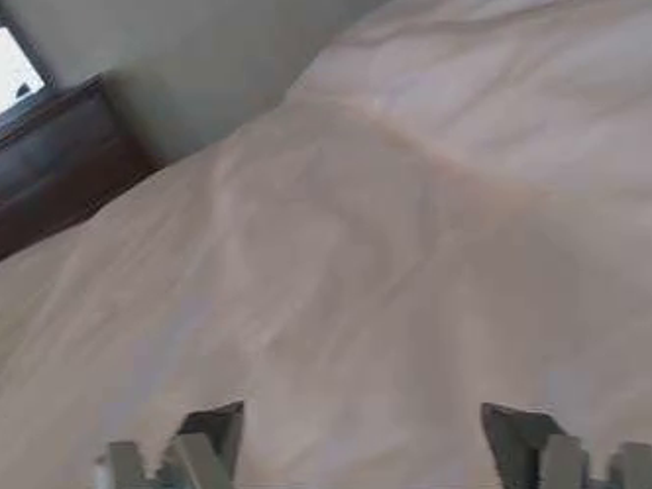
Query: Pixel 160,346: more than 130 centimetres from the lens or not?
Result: no
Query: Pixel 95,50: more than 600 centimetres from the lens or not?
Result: no
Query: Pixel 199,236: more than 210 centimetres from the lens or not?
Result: no
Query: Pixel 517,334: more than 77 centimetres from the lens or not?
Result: no
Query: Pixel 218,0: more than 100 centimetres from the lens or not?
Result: yes
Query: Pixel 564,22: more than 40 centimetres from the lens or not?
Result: yes
